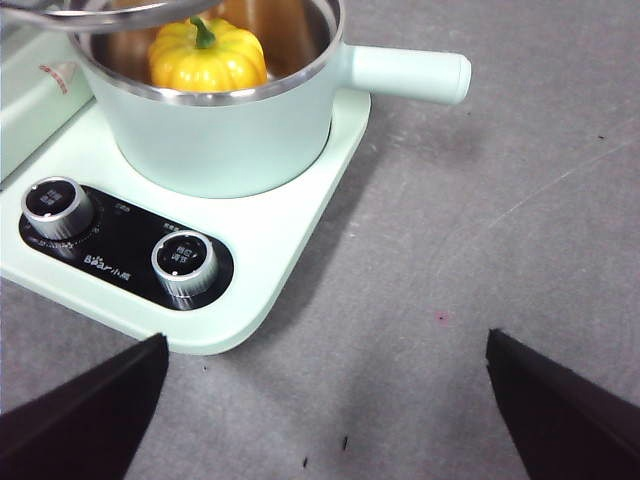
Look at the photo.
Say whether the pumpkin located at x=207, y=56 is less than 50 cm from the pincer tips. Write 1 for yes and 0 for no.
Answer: 1
